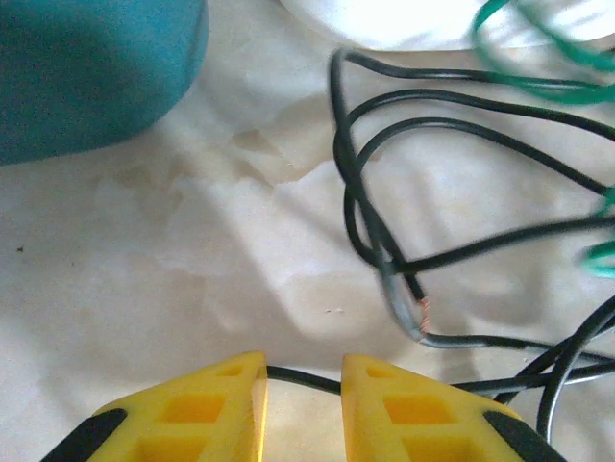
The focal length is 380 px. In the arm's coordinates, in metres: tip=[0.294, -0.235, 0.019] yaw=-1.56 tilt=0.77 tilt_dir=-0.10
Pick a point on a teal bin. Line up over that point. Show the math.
Teal bin: pixel (94, 69)
Where the gripper would land: (301, 371)
Error right in the image ≈ -0.047 m
Error up in the image ≈ 0.060 m
Image right, in the arm's axes = (cos(yaw), sin(yaw)) = (cos(-1.56), sin(-1.56)) = (0.011, -1.000)
Image up, in the arm's axes = (-sin(yaw), cos(yaw)) = (1.000, 0.011)
Move = error right × image right + error up × image up = -0.047 × (0.011, -1.000) + 0.060 × (1.000, 0.011) = (0.059, 0.048) m
Target = tip + move = (0.294, -0.235) + (0.059, 0.048) = (0.353, -0.187) m
Length of the move = √(0.059² + 0.048²) = 0.076 m
Already lined up (within 0.02 m)? 0.076 ≥ 0.02, so no
